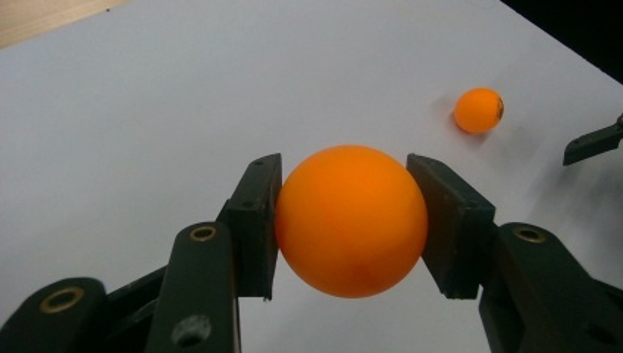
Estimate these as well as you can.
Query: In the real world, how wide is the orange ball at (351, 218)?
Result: Edge to edge, the orange ball at (351, 218) spans 4.2 cm.
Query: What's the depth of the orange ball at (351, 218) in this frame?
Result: The orange ball at (351, 218) sits 8.0 cm from the camera.
